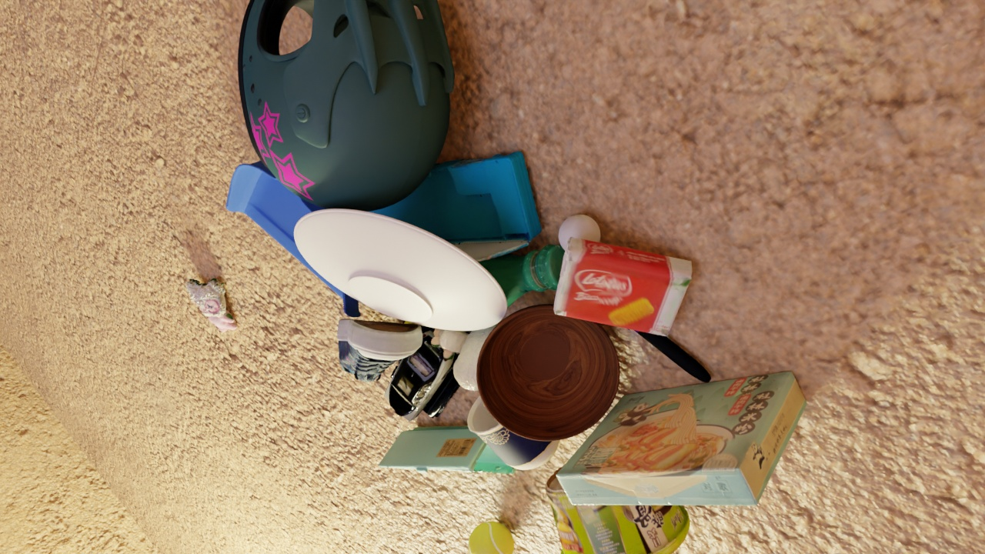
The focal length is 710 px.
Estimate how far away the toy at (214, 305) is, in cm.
122.6
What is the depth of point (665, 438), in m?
0.63
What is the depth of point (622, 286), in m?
0.64
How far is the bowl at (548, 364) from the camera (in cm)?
75.5
